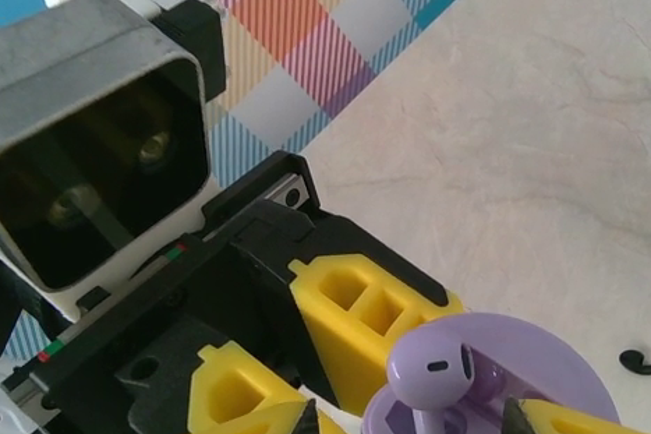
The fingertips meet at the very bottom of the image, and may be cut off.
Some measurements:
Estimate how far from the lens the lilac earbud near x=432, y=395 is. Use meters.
0.101 metres

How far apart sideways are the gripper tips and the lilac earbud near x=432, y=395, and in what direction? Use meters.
right by 0.004 metres

